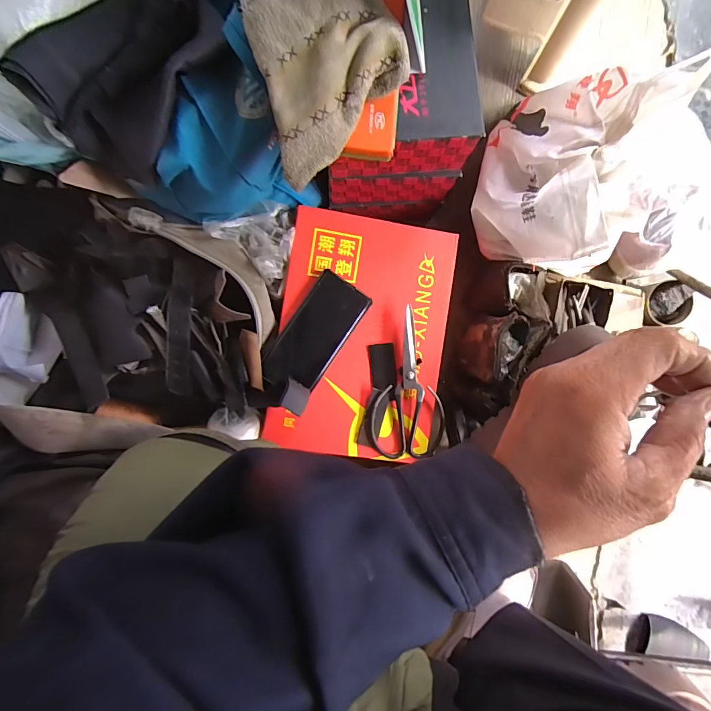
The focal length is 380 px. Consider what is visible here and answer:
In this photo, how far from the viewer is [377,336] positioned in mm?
508

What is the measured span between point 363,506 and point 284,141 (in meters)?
0.321

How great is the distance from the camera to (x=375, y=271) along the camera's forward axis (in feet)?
1.672

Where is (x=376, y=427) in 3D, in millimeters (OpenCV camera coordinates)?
(30, 94, 503)

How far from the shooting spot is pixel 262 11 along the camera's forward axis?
0.323 m

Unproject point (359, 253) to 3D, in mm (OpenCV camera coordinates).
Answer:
(8, -137, 507)

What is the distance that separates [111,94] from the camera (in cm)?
39.4

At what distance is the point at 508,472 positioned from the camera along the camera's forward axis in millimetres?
194

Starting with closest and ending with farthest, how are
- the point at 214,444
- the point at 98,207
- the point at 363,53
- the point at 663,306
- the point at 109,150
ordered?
the point at 214,444 < the point at 363,53 < the point at 109,150 < the point at 98,207 < the point at 663,306

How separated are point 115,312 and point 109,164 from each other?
170 millimetres

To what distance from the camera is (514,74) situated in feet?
2.061

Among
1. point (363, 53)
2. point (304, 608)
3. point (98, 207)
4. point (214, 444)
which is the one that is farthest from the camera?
point (98, 207)

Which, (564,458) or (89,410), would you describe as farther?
(89,410)

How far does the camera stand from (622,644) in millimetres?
631

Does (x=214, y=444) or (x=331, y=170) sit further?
(x=331, y=170)

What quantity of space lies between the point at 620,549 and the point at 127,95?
95.4 cm

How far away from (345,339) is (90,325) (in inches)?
12.62

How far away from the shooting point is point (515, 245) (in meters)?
0.504

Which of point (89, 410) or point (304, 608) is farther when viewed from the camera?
point (89, 410)

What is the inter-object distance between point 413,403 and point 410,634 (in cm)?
34.8

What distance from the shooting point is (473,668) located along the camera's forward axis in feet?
1.610

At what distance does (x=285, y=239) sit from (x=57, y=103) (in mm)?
241

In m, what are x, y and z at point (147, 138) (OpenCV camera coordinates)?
(-0.216, -0.229, 0.413)
